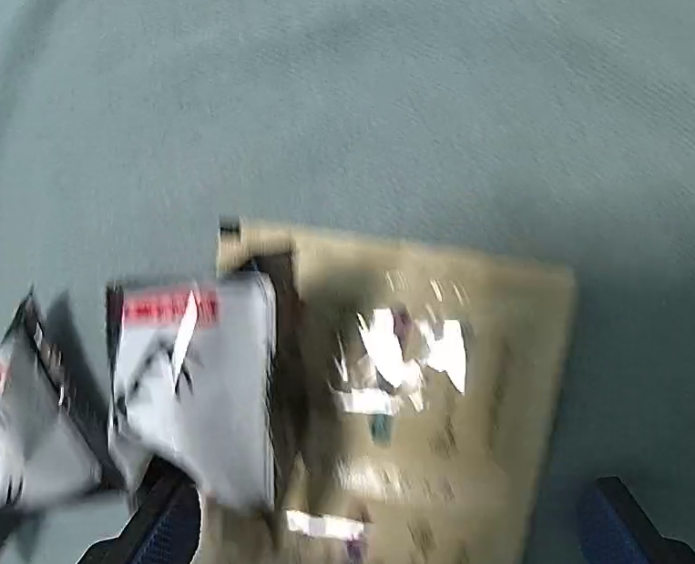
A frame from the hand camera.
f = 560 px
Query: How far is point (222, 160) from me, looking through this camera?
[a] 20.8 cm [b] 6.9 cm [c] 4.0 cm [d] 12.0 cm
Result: d
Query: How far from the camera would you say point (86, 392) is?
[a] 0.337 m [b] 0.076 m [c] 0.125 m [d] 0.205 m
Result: c
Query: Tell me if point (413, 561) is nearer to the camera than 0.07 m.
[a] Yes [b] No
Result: b
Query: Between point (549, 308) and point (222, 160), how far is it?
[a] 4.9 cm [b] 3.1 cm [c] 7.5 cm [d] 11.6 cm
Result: c
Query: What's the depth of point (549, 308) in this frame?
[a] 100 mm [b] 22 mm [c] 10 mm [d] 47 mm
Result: a
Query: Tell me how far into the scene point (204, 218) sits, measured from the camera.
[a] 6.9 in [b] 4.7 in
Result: b
